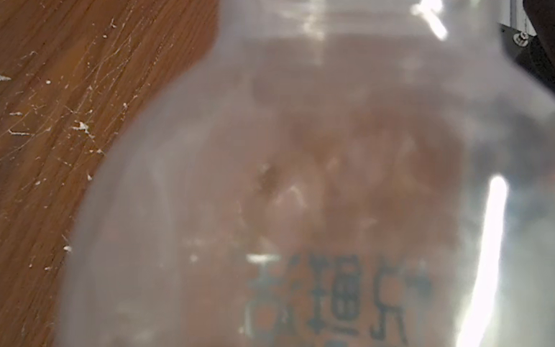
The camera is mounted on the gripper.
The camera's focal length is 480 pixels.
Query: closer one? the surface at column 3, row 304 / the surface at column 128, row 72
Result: The surface at column 3, row 304.
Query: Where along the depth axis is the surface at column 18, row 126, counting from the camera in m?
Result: Roughly 0.339 metres.
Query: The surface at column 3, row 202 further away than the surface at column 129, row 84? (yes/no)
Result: No.
